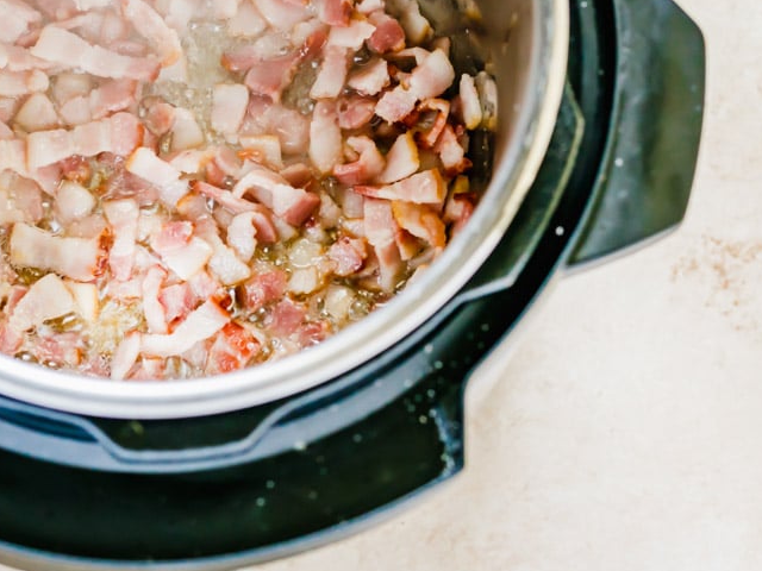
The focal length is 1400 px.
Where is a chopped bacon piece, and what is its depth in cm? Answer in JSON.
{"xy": [91, 57], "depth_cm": 49.4}
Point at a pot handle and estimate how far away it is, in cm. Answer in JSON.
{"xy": [647, 123], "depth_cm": 38.6}
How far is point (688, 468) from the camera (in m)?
0.498
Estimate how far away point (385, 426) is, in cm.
37.2
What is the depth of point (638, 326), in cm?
50.9
